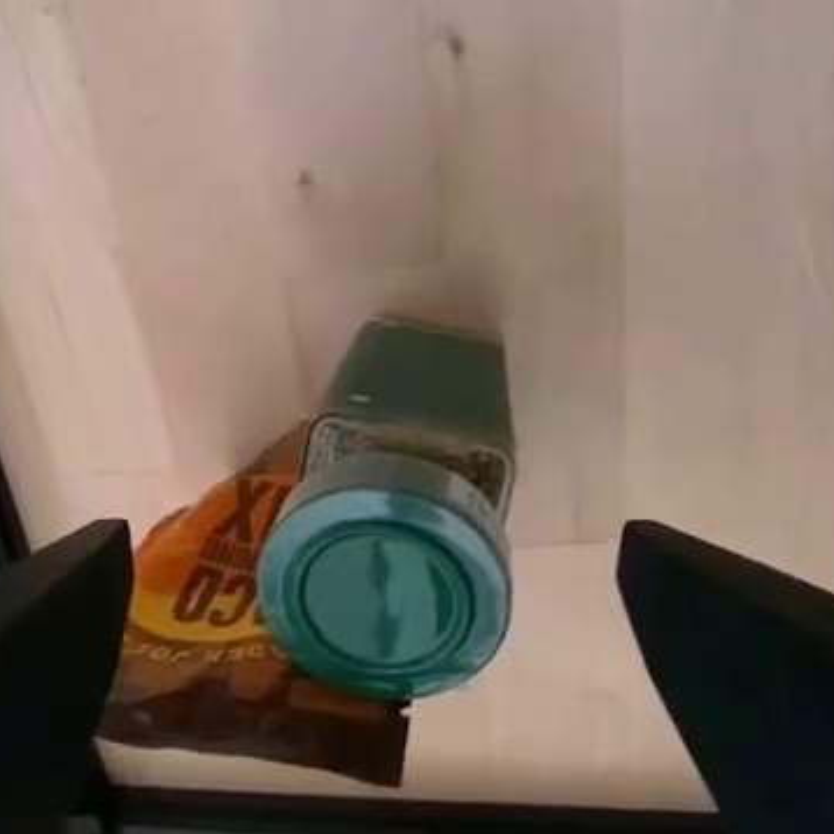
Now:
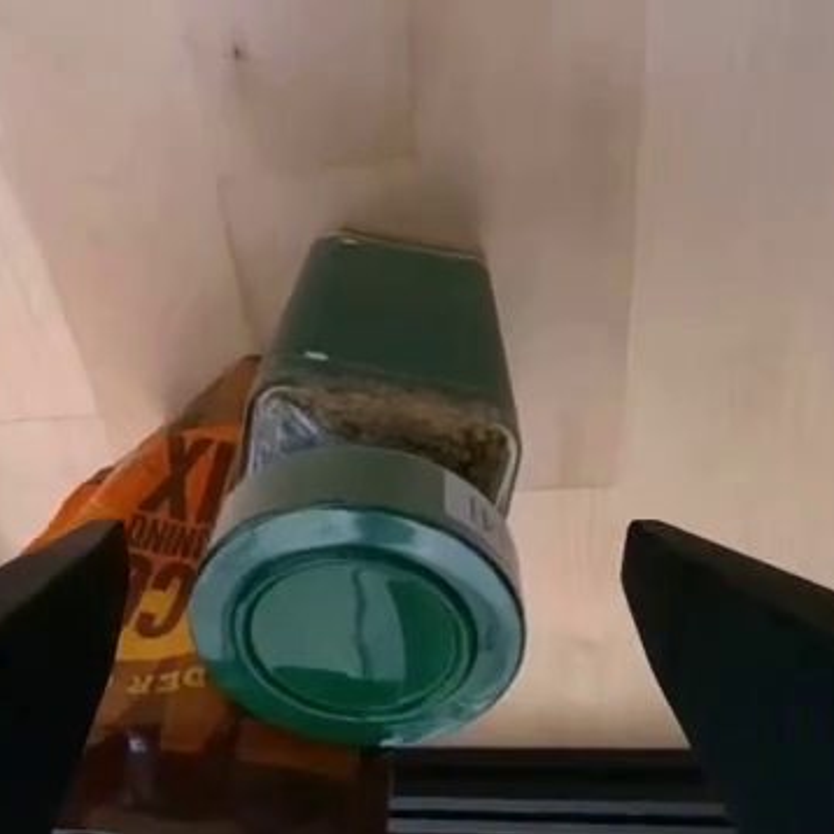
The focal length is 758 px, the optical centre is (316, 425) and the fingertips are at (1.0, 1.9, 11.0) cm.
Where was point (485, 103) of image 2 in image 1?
[499, 219]
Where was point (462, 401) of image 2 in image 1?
[471, 433]
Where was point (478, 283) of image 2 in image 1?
[495, 357]
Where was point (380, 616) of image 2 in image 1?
[403, 578]
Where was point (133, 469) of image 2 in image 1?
[207, 504]
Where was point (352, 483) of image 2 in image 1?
[381, 474]
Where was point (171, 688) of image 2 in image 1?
[236, 657]
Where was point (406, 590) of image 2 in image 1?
[421, 556]
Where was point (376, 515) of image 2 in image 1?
[399, 496]
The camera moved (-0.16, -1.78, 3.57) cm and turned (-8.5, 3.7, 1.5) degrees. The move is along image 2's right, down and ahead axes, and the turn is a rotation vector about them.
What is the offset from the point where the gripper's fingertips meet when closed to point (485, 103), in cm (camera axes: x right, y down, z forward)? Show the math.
In image 1: (499, 219)
Lens distortion: small
Without the rotation = (499, 219) rotated by (8.5, -3.7, -1.5) degrees = (449, 92)
Parallax in x = 449 - 485 = -36 px
Pixels from centre = 449 - 316 = 133 px
Depth = (focal length * move right - pixels from centre * move ahead) / parallax = (758 * (-0.16) - 133 * 3.57) / (-36) = (-121.28 - 474.81) / (-36) = -596.09 / (-36) = 16.6 cm
Right of the camera = (x - centre x) * depth / focal length = (485 - 316) * 16.6 / 758 = 3.7 cm
Down from the camera = (y - centre y) * depth / focal length = (103 - 425) * 16.6 / 758 = -7.1 cm
From the fingertips = (right, down, depth) - fingertips = (3.7, -7.1, 16.6) - (1.0, 1.9, 11.0) = (2.7, -9.0, 5.6) cm
Between the fingers? no
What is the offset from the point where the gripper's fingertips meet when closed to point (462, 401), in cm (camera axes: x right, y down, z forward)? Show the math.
In image 1: (471, 433)
Lens distortion: small
Without the rotation = (471, 433) rotated by (8.5, -3.7, -1.5) degrees = (420, 317)
Parallax in y = 317 - 401 = -84 px
Pixels from centre = 317 - 425 = -108 px
Depth = (focal length * move down - pixels from centre * move ahead) / parallax = (758 * (-1.78) - (-108) * 3.57) / (-84) = (-1349.24 - (-385.56)) / (-84) = -963.68 / (-84) = 11.5 cm
Right of the camera = (x - centre x) * depth / focal length = (462 - 316) * 11.5 / 758 = 2.2 cm
Down from the camera = (y - centre y) * depth / focal length = (401 - 425) * 11.5 / 758 = -0.4 cm
From the fingertips = (right, down, depth) - fingertips = (2.2, -0.4, 11.5) - (1.0, 1.9, 11.0) = (1.2, -2.3, 0.5) cm
Between the fingers? no
